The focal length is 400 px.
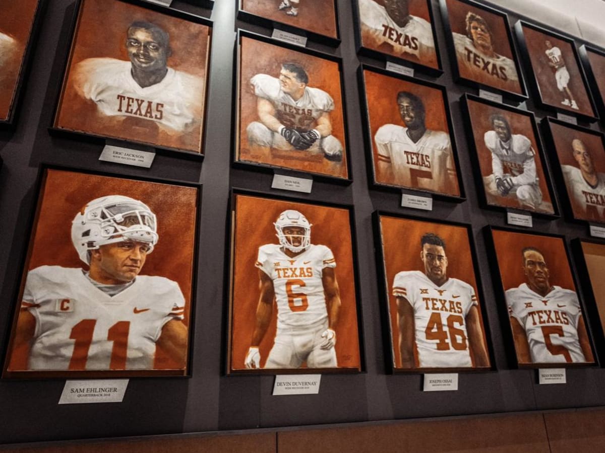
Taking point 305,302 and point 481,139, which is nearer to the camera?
point 305,302

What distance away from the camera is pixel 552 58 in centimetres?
231

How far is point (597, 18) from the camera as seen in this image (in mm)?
2656

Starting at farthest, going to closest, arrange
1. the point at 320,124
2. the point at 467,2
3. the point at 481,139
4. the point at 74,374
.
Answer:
1. the point at 467,2
2. the point at 481,139
3. the point at 320,124
4. the point at 74,374

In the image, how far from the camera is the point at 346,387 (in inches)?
50.4

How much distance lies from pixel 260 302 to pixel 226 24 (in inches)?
44.6

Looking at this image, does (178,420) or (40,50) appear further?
(40,50)

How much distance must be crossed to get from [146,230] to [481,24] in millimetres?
2057

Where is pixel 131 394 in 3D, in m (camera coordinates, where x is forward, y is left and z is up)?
(1.07, 0.45, -0.45)

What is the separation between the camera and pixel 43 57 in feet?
4.31

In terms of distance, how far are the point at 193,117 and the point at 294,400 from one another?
0.98 metres

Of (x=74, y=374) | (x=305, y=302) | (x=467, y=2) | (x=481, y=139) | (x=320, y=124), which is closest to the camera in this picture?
(x=74, y=374)

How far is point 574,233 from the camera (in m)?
1.91

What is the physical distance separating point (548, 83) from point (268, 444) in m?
2.28

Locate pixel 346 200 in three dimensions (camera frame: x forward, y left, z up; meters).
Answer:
(1.52, -0.17, 0.10)

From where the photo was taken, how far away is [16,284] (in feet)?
3.33

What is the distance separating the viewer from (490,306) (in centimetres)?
160

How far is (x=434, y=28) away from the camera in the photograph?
6.68 feet

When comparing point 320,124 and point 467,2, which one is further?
point 467,2

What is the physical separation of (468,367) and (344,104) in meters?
1.09

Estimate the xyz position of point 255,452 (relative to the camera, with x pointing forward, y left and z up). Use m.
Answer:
(1.13, 0.13, -0.63)

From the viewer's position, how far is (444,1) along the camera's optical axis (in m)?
2.16
